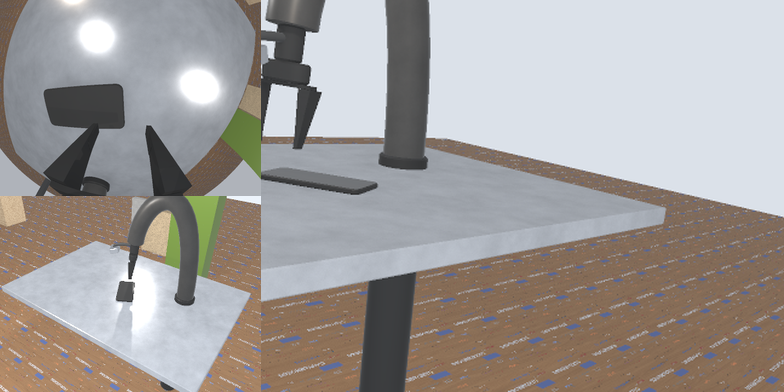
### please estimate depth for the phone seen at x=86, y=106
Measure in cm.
16.0

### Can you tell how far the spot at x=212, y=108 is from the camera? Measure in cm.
17.5

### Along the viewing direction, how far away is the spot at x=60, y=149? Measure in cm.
20.0

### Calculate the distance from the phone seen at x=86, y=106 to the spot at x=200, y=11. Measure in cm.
28.3

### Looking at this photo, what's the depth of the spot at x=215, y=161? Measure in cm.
116.3

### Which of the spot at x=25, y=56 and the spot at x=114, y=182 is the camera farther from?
spot at x=114, y=182

